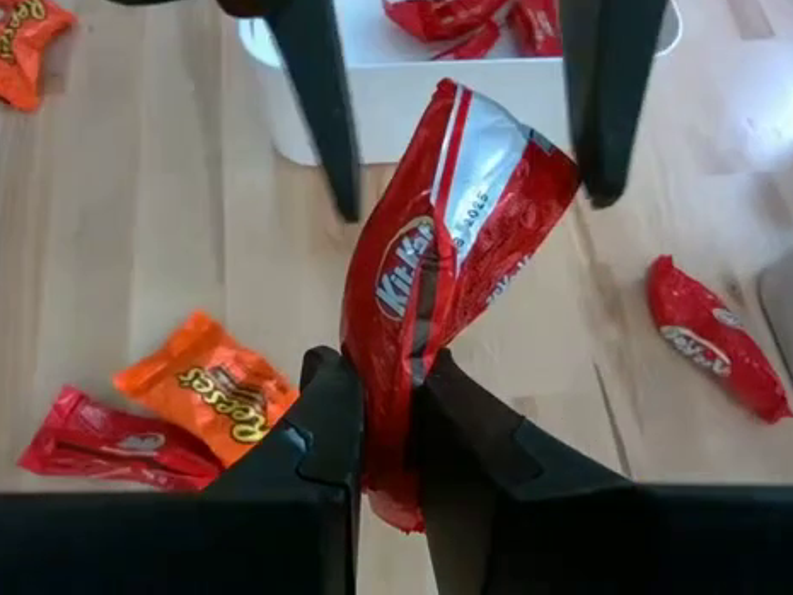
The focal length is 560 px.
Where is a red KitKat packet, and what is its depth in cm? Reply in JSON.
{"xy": [698, 324], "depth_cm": 25.7}
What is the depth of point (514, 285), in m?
0.28
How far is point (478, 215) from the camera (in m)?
0.10
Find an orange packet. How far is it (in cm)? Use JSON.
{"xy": [214, 389], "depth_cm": 23.5}
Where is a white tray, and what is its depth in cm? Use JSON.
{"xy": [396, 75], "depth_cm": 23.1}
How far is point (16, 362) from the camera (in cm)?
25.8
